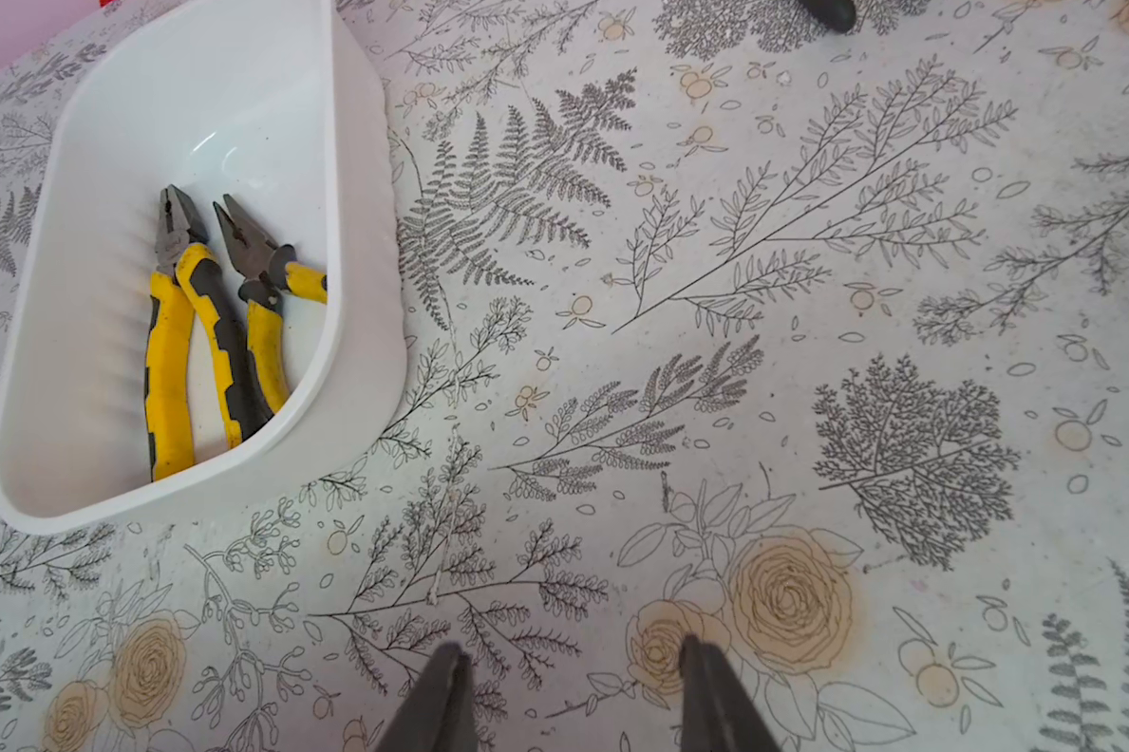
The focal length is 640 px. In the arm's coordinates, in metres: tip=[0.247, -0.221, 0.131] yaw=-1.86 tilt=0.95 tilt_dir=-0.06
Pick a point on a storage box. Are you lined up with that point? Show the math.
Storage box: at (226, 47)
Going straight down, the gripper lands at: (708, 645)
Gap right in the image ≈ -0.225 m
Gap up in the image ≈ 0.262 m
Image right, in the arm's axes = (cos(yaw), sin(yaw)) = (cos(-1.86), sin(-1.86)) = (-0.285, -0.958)
Image up, in the arm's axes = (-sin(yaw), cos(yaw)) = (0.958, -0.285)
Move = gap right × image right + gap up × image up = -0.225 × (-0.285, -0.958) + 0.262 × (0.958, -0.285) = (0.315, 0.141) m
New position = tip + move = (0.247, -0.221) + (0.315, 0.141) = (0.562, -0.080) m
Distance to move = √(0.315² + 0.141²) = 0.345 m
Lined up (within 0.02 m)? 0.345 ≥ 0.02, so no
